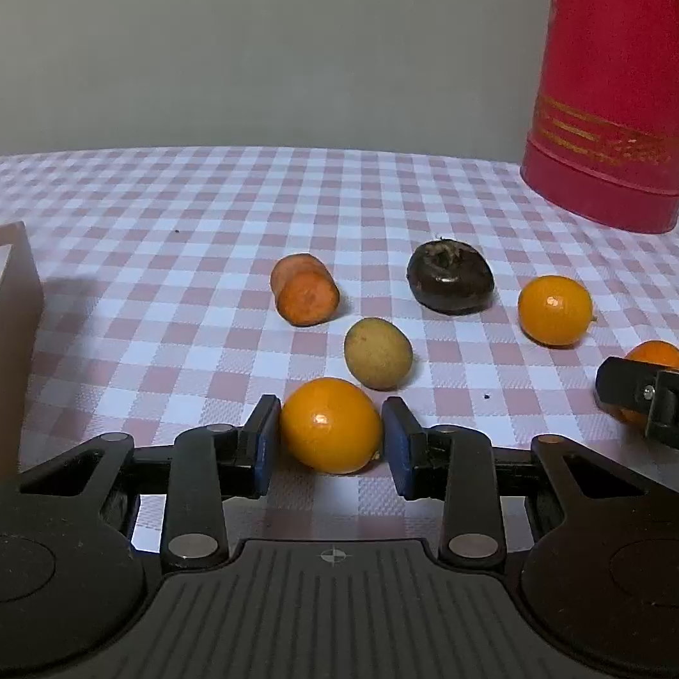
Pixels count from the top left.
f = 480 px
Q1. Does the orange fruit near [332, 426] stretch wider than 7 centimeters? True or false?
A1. False.

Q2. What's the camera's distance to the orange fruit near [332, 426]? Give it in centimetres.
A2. 13.5 centimeters.

